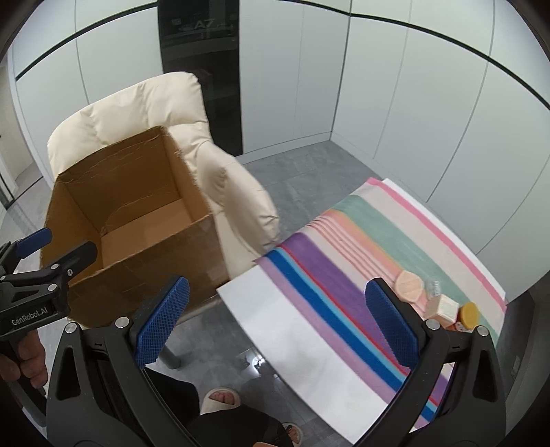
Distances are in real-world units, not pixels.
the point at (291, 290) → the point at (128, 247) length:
0.392 metres
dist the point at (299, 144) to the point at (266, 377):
1.427 metres
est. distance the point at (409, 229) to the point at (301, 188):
0.813 metres
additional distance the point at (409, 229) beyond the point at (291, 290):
0.095 metres
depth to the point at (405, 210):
0.483 metres
